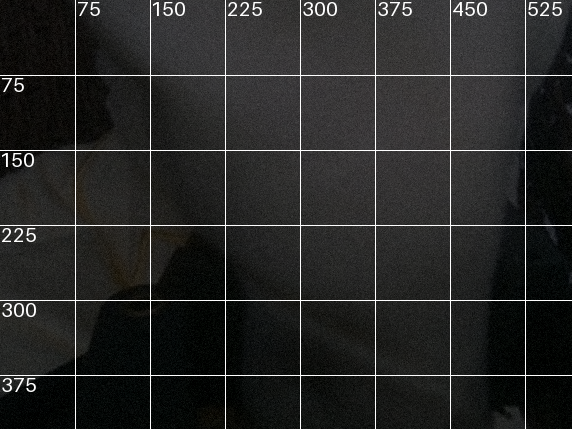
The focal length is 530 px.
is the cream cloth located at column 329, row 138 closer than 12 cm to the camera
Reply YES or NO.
YES

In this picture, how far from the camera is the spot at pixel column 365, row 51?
6.7 cm

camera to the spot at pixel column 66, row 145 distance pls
18.9 cm

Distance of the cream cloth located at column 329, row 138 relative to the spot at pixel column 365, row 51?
1.2 cm

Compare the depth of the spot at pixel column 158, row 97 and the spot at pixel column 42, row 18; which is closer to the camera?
the spot at pixel column 158, row 97

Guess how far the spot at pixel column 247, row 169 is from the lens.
6.9 cm

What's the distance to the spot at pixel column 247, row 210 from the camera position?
7.1 cm

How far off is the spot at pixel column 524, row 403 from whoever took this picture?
8.1 cm

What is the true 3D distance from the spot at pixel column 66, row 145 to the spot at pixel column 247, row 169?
14.1 cm

